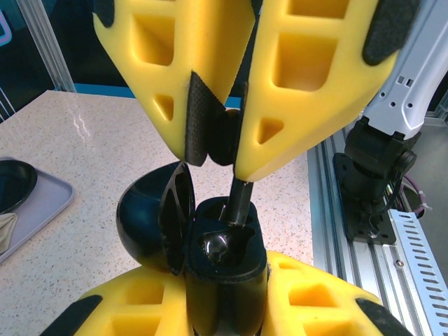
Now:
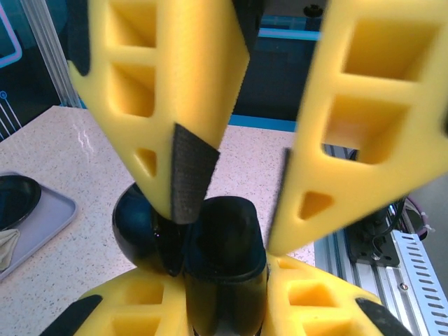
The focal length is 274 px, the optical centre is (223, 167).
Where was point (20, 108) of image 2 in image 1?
[13, 93]
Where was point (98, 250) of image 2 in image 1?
[96, 232]
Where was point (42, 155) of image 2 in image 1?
[37, 140]
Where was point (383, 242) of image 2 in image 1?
[380, 220]
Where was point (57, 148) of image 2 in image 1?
[52, 133]
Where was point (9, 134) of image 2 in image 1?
[3, 119]
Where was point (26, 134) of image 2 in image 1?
[20, 119]
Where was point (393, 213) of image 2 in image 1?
[391, 192]
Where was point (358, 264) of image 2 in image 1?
[355, 243]
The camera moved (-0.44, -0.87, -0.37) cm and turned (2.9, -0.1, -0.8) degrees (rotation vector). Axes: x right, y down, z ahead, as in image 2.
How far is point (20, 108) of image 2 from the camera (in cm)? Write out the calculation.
Same point in image 1: (13, 93)
Lens distortion: small
With the camera's turn undone = (13, 93) rotated by (-2.9, 0.1, 0.8) degrees = (17, 105)
Disparity in x = 17 - 20 = -3 px, too small to triangulate
Depth by eye ≈ 67.1 cm
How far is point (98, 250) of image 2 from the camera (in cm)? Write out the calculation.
Same point in image 1: (96, 232)
Lens distortion: small
With the camera's turn undone = (96, 232) rotated by (-2.9, 0.1, 0.8) degrees = (94, 245)
Disparity in y = 245 - 250 = -5 px, too small to triangulate
Depth by eye ≈ 41.4 cm
